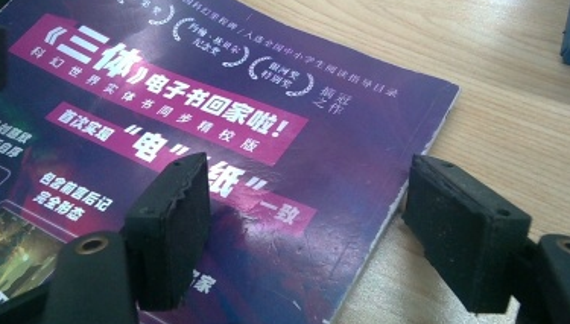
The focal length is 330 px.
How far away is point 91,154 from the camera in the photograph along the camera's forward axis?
4.71 inches

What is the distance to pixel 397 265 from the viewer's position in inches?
3.91

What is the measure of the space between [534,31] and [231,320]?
0.557 feet

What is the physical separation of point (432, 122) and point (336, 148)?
0.035 meters

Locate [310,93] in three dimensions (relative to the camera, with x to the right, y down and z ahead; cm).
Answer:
(1.0, -2.6, 12.6)

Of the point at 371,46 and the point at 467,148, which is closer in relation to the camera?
the point at 467,148

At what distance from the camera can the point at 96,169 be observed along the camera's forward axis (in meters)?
0.116

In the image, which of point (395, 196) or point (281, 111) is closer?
point (395, 196)

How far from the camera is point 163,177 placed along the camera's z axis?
75 millimetres

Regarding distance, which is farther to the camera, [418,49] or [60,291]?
[418,49]

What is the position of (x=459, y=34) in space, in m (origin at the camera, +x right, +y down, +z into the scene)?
(0.079, -0.058, 0.149)

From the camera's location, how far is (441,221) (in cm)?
7.8

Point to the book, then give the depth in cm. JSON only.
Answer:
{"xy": [210, 128], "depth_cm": 12.2}

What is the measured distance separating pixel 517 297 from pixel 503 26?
0.437 ft

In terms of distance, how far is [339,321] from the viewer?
0.093 meters

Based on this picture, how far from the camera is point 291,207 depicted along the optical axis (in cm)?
10.3

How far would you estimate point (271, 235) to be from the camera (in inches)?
3.90

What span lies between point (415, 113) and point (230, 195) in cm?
7.0
